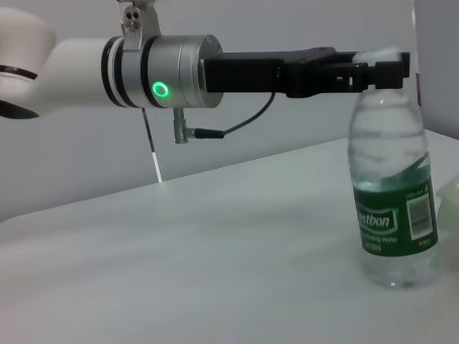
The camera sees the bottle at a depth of 436 mm.
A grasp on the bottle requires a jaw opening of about 57 mm.
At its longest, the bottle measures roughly 153 mm.
